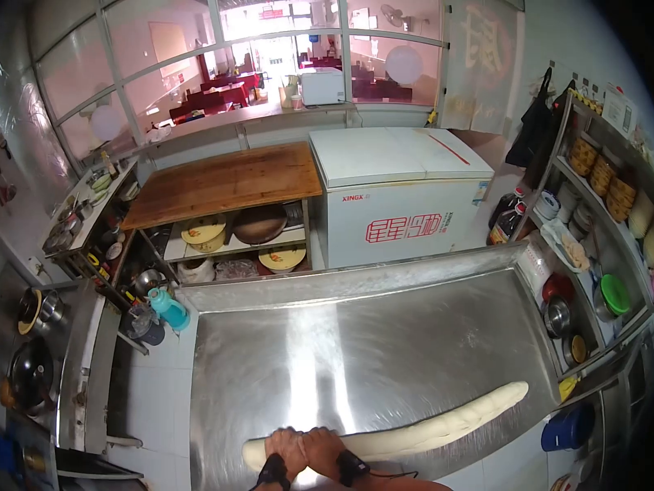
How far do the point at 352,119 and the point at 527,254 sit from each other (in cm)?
165.2

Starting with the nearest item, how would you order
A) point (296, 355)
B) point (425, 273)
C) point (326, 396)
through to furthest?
point (326, 396) < point (296, 355) < point (425, 273)

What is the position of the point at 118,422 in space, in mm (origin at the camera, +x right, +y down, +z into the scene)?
(-1144, 1023, 772)

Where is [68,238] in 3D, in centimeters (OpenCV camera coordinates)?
(-134.7, -5.3, 78.5)

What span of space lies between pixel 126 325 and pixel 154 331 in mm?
201

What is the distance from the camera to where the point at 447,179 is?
1.28m

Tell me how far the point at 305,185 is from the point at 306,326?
78.7 centimetres

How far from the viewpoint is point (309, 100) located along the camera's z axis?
138.2 centimetres

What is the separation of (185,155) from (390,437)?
190.5 cm

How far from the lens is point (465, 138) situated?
1935 millimetres

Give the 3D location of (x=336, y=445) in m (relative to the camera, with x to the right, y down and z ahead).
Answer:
(0.037, 0.442, 0.429)

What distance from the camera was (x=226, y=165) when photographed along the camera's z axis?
1.46 meters

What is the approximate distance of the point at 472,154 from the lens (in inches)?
53.94

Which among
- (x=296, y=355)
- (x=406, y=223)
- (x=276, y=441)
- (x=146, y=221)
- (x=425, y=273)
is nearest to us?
(x=276, y=441)

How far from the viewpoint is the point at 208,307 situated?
704mm

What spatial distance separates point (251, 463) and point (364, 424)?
11.58 inches

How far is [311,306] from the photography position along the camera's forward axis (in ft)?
2.42

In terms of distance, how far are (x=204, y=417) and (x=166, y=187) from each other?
136.7cm

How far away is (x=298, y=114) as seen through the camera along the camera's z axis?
4.766 feet

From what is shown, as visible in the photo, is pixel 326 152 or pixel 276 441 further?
pixel 326 152

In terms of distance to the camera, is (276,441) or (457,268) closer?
(276,441)

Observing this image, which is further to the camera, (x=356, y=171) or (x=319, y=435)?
(x=356, y=171)

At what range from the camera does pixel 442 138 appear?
148.5 centimetres
